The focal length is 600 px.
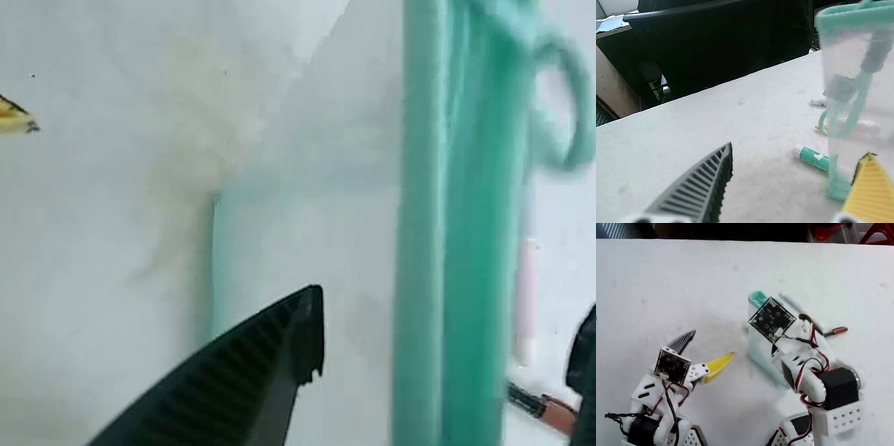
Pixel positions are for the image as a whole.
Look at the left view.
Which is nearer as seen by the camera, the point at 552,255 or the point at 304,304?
the point at 304,304

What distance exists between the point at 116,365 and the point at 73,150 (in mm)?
98

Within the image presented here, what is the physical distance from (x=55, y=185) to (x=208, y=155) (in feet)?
0.22

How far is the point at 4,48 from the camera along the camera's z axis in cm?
27.5

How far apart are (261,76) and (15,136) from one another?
4.46 inches

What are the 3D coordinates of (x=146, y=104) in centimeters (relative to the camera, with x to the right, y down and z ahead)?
(-7.1, -5.6, 28.8)

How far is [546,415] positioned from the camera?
1.057 ft

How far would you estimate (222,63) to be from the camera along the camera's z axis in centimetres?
29.7

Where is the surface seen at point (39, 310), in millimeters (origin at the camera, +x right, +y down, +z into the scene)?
(-110, 37, 271)

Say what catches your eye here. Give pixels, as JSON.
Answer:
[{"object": "upright pouch", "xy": [444, 47]}]

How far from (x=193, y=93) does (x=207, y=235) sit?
0.07 m

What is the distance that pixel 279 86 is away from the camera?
0.30 meters

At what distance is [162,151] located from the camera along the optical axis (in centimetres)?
28.8

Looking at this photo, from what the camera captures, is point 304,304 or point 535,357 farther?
point 535,357

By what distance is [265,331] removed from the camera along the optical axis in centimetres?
11.8

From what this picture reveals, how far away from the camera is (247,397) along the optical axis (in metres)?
0.10

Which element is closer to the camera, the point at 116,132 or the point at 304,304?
the point at 304,304

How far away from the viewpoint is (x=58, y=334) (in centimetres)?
27.2
